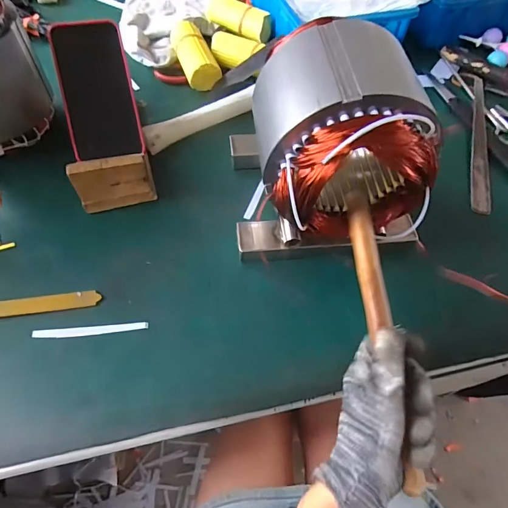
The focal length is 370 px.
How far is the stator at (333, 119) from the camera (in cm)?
34.7
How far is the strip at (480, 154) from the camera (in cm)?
52.3
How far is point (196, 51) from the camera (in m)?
0.55
